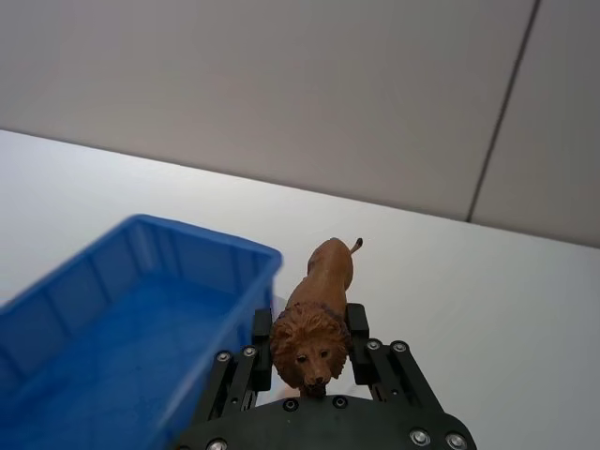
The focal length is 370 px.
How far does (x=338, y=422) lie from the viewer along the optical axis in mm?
105

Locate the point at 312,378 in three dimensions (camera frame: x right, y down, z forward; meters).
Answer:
(0.005, 0.054, 0.131)

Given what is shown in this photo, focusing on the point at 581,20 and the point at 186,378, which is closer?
the point at 186,378

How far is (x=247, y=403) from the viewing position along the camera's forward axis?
0.129 meters

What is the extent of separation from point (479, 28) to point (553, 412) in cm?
37.2

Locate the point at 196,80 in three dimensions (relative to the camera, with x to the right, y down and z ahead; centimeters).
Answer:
(-15.4, -22.0, 55.5)

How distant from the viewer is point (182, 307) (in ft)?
1.227

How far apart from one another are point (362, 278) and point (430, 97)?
0.770 feet

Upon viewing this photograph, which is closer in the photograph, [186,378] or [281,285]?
[186,378]

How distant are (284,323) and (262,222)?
36.3 centimetres

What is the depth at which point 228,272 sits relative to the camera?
37.2 centimetres

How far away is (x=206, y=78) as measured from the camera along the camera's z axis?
0.546m

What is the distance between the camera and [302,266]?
0.432 meters

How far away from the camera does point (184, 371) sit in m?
0.315

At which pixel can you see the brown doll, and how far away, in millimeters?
(327, 267), 175 millimeters

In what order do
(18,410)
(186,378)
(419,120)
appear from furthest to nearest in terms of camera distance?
(419,120) → (18,410) → (186,378)

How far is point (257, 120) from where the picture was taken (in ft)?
1.815

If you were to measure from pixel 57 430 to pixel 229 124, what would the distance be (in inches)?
17.29
